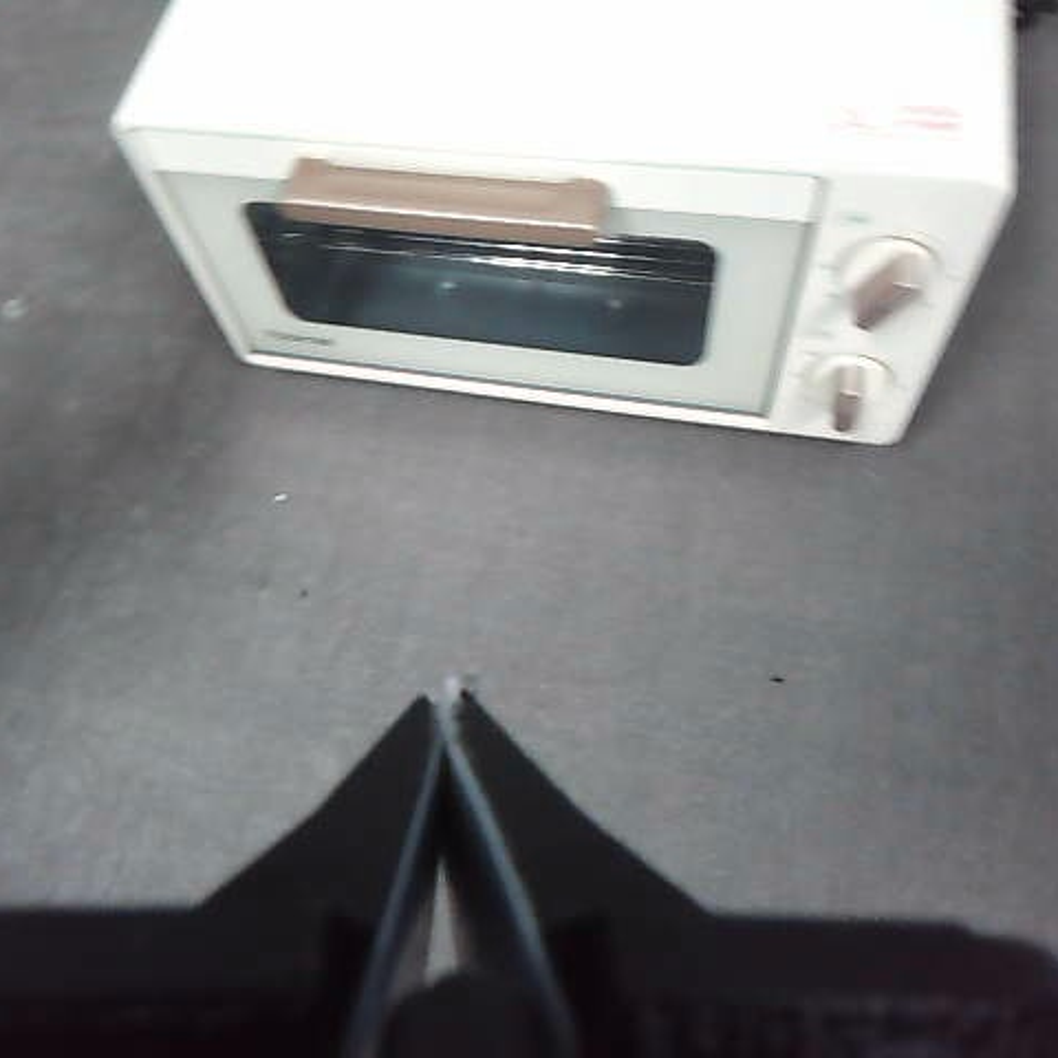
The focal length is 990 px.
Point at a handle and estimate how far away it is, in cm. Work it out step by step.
Position in the image: (426, 203)
Edges: (286, 191), (602, 214)
Size in the image = sqrt((602 - 286)^2 + (214 - 191)^2) = 317 px
Physical size ≈ 13.2 cm
Depth = focal length * physical size / size in the image = 990 * 13.2 / 317 = 41.2 cm
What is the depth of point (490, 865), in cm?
9.3
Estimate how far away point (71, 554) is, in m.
0.562
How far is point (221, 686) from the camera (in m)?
0.517
